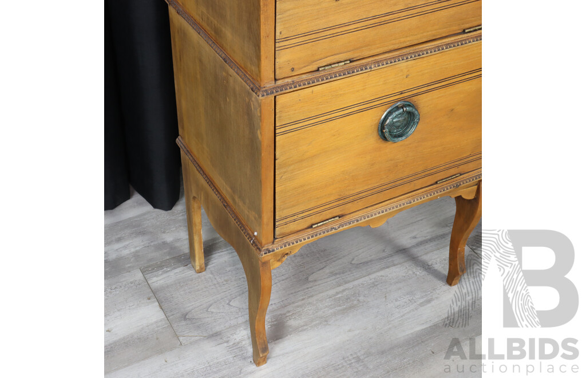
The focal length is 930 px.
How long do you think the cabinet side panel at column 218, row 122 is in m?
=> 0.43 metres.
How far does the drawer front at column 356, row 148 lie from the point of view of this shot in m?
=> 1.58 metres.
For the tapered leg foot at column 194, row 225 and the carved trim edge at column 369, row 215, whose distance to the camera is larger?
=> The tapered leg foot.
The cabinet side panel at column 218, row 122 is how far from the camera in m?
=> 1.62 metres.
